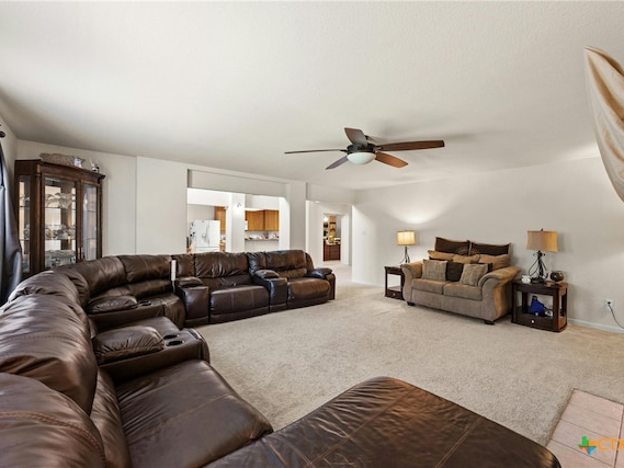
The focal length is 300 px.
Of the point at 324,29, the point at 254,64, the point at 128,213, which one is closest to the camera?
the point at 324,29

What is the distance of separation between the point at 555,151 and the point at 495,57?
285 cm

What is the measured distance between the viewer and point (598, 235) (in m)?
3.98

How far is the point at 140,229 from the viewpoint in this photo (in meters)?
4.77

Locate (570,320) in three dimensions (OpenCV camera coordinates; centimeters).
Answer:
(376, 126, 421)

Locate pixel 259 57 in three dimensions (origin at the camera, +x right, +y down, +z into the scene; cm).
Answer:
(-33, -110, 186)

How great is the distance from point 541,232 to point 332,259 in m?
8.87

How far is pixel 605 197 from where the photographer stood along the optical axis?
391 centimetres

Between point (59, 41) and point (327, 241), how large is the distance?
37.0ft

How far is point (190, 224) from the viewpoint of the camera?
30.7 feet

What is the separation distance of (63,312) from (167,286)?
9.73 feet

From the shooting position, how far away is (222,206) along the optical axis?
942 centimetres

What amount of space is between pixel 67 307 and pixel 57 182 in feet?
9.55

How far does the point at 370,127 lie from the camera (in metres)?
3.07

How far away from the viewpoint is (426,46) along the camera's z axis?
170 centimetres

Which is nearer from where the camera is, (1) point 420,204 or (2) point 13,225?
(2) point 13,225

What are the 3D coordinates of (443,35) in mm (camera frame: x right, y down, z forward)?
(721, -1085, 1604)

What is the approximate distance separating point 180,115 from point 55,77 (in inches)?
35.6

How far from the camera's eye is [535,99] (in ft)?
7.61

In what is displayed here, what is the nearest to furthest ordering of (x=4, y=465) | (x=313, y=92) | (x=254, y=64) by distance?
(x=4, y=465), (x=254, y=64), (x=313, y=92)

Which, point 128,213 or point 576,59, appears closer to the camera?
point 576,59

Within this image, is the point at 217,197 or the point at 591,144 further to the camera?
the point at 217,197

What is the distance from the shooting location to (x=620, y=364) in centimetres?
284
